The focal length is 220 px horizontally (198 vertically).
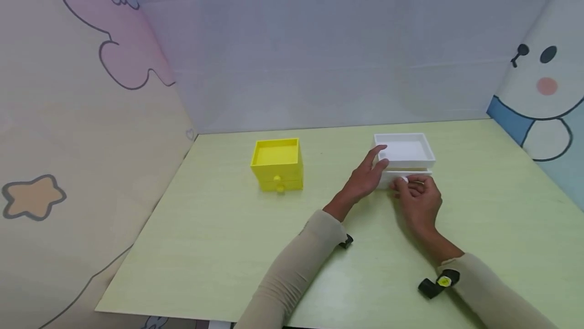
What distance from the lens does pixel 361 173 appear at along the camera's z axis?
45.1 cm

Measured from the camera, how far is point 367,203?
0.527 meters

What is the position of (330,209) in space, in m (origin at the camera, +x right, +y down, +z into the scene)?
(0.073, 0.096, 0.421)

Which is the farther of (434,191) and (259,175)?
(259,175)

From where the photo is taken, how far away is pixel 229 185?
0.624 meters

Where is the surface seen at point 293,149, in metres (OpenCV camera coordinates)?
(0.000, -0.041, 0.530)

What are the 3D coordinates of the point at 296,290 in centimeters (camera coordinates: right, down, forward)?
(0.5, 23.4, 36.6)

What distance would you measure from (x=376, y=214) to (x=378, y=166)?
13.5 centimetres

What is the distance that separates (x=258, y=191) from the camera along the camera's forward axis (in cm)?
60.0

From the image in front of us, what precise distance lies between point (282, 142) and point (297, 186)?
0.133 m

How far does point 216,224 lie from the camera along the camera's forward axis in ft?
1.785

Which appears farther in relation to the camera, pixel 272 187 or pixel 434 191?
pixel 272 187

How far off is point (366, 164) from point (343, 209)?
12.4 cm

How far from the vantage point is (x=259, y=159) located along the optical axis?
20.50 inches

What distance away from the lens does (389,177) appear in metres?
0.517

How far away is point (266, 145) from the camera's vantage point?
0.551 metres

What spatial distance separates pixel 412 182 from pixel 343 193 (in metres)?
0.161

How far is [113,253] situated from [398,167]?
2.171 ft

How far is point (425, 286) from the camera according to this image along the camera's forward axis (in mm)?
377

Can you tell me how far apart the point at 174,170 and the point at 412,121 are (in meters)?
0.764
